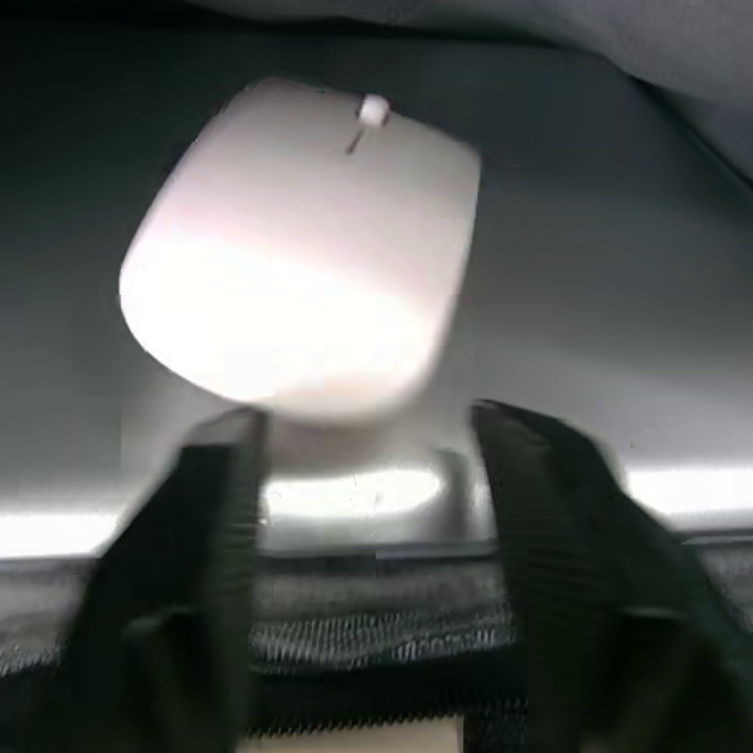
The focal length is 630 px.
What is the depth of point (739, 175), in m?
0.224
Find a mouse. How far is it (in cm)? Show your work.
Pixel: (301, 253)
Endpoints: (151, 206), (458, 290)
Apparent span = sqrt((458 - 151)^2 + (290 - 206)^2) = 318 px
Actual span ≈ 5.3 cm
Distance = focal length * actual span / apparent span = 630 * 5.3 / 318 = 10.5 cm
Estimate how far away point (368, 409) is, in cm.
9.3
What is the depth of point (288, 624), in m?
0.099
